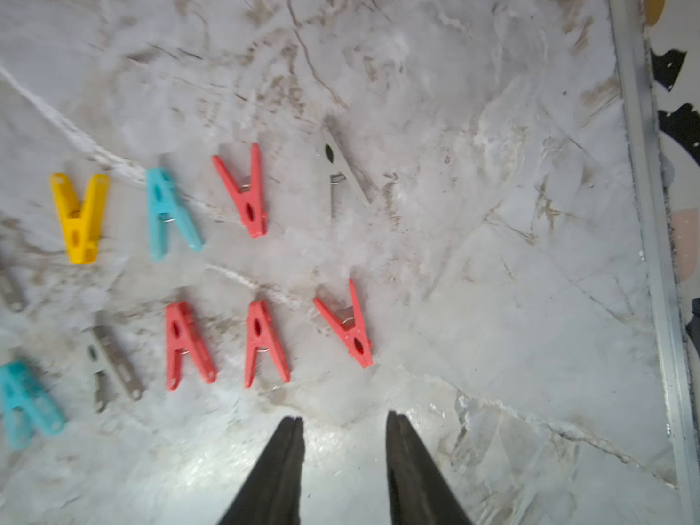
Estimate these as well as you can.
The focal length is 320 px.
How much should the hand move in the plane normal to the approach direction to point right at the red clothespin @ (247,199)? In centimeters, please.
6.5 centimeters left, 2.5 centimeters up.
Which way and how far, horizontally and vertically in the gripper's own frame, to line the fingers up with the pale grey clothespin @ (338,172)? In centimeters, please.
0.7 centimeters left, 3.9 centimeters up.
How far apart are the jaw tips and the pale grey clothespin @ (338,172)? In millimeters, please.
Around 147 millimeters.
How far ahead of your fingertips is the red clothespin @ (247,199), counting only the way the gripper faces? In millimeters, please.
Around 132 millimeters.
